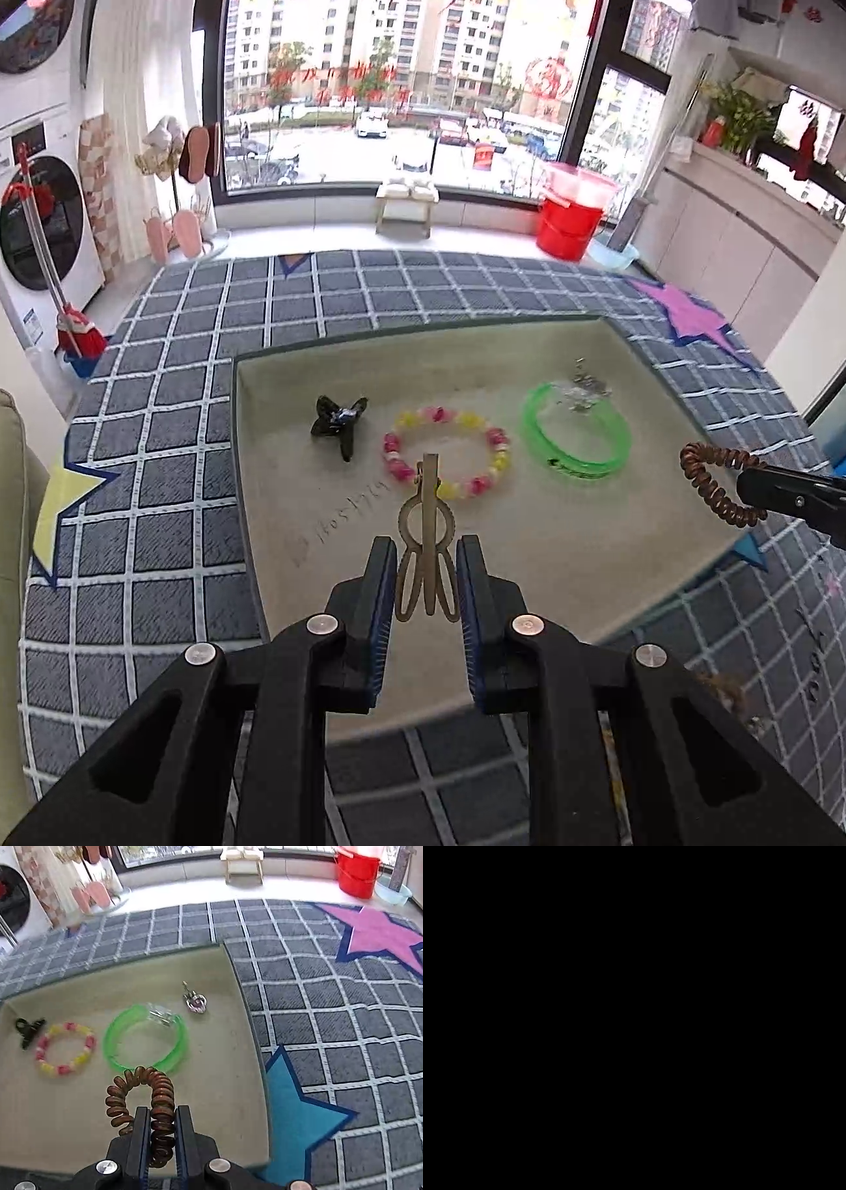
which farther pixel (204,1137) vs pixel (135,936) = pixel (135,936)
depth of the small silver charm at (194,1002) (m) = 0.252
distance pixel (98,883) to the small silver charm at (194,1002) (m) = 1.669
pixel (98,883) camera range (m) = 1.487
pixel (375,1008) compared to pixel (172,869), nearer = pixel (375,1008)
